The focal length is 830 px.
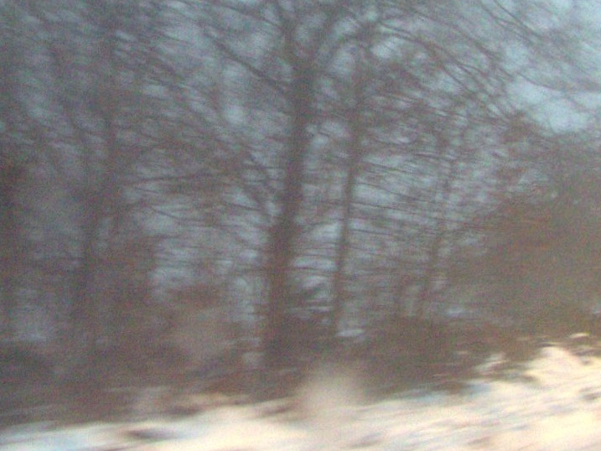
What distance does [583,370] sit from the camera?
1181cm

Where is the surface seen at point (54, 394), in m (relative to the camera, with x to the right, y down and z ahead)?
(-2.10, 1.40, 6.87)

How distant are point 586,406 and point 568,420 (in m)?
0.75

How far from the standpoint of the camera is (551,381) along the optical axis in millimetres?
10670

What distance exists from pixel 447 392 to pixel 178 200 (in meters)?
4.32

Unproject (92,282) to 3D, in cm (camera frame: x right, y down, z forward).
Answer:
(-221, 58, 867)

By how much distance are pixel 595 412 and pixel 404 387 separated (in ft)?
8.82

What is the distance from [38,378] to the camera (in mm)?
6639

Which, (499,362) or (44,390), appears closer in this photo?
(44,390)

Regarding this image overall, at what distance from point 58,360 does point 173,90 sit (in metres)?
3.11

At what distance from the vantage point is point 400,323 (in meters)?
12.3

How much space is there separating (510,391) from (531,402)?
0.76 meters

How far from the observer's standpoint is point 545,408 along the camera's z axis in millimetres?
9033

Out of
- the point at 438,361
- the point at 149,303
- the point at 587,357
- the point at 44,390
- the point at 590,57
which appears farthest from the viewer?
the point at 590,57

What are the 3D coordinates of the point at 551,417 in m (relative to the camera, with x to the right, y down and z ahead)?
(2.18, 1.68, 8.19)

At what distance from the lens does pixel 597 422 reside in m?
8.55

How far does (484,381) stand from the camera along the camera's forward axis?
10.4 meters

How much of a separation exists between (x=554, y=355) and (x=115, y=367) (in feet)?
24.2

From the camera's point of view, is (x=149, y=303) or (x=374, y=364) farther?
(x=374, y=364)

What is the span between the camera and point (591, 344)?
562 inches

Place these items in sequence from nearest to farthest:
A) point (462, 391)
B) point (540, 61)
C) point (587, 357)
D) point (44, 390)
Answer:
point (44, 390) → point (462, 391) → point (587, 357) → point (540, 61)

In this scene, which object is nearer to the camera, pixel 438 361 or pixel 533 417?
pixel 533 417

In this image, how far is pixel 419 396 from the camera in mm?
10208
